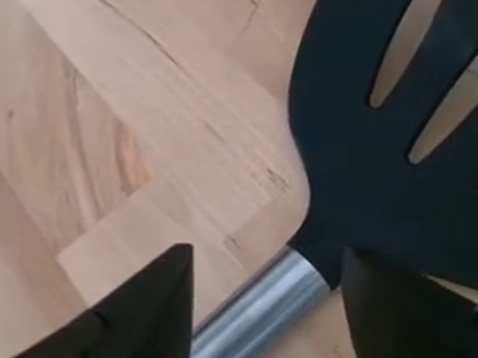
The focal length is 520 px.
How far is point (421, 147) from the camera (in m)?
0.162
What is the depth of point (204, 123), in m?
0.183
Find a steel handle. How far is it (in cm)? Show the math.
Location: (260, 311)
Edges: (218, 312), (257, 355)
Size in the image = sqrt((257 - 218)^2 + (355 - 312)^2) = 58 px
Real size ≈ 1.6 cm
Depth = focal length * real size / size in the image = 520 * 1.6 / 58 = 14.3 cm
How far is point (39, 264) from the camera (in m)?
0.176
